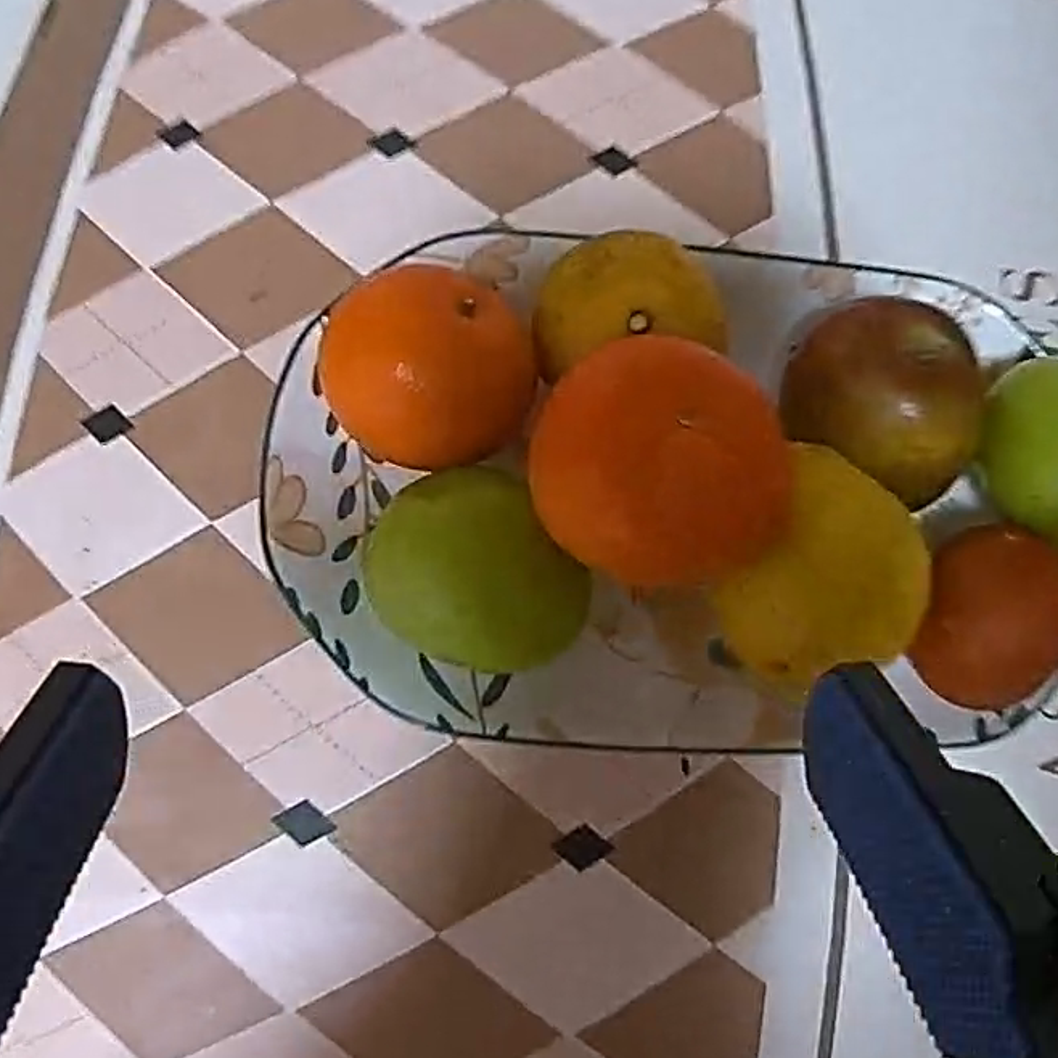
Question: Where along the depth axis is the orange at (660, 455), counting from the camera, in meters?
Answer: Approx. 0.220 meters

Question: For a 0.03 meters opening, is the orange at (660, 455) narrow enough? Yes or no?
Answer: No

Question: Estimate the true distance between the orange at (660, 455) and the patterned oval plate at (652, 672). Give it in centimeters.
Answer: Approx. 9.1 centimeters

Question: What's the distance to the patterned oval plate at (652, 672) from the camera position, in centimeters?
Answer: Approx. 27.9 centimeters

